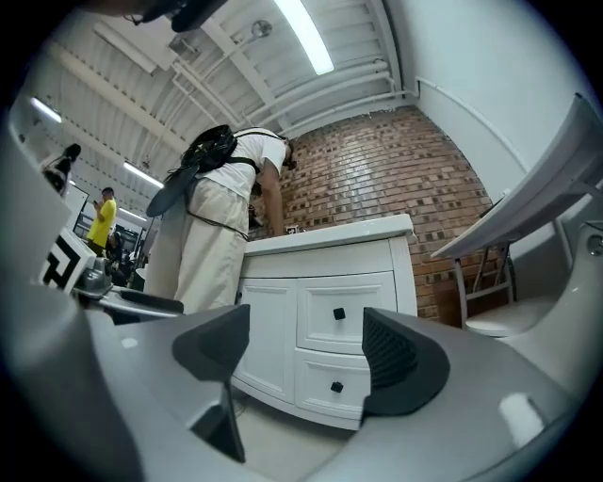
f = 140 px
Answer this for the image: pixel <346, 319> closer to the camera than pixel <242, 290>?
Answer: Yes
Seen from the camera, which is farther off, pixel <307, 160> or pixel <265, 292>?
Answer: Pixel <307, 160>
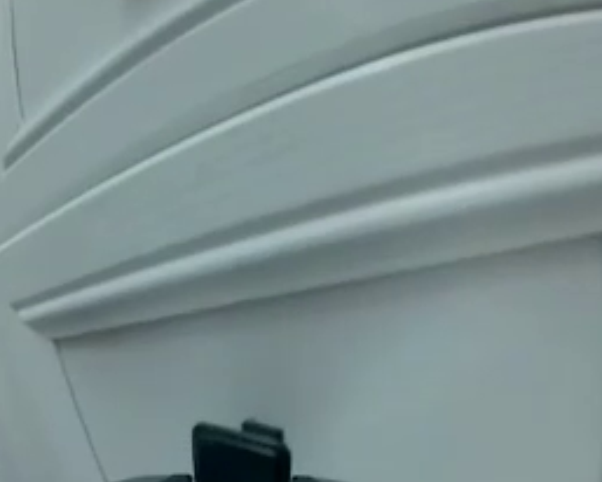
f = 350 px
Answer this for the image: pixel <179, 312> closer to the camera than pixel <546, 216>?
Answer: No
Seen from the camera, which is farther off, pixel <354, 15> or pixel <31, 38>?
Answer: Pixel <31, 38>
